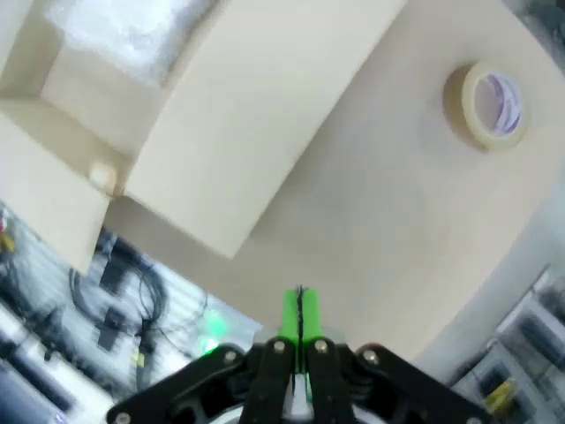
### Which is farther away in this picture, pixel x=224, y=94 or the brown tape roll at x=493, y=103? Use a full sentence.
Of pixel x=224, y=94 and the brown tape roll at x=493, y=103, the one with the larger depth is the brown tape roll at x=493, y=103.

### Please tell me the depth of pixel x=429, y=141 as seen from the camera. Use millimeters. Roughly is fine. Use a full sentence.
From the viewpoint of this photo, pixel x=429, y=141 is 356 mm away.

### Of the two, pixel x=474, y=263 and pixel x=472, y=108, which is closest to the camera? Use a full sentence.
Measured from the camera, the closer of pixel x=474, y=263 and pixel x=472, y=108 is pixel x=472, y=108.

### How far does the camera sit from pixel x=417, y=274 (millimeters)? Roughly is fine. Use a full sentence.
By my estimate, pixel x=417, y=274 is 408 mm from the camera.

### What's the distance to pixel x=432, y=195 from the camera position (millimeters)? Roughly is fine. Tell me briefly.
The distance between the lens and pixel x=432, y=195 is 375 mm.

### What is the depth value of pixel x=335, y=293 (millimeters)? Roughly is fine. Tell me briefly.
Pixel x=335, y=293 appears at a camera distance of 419 mm.

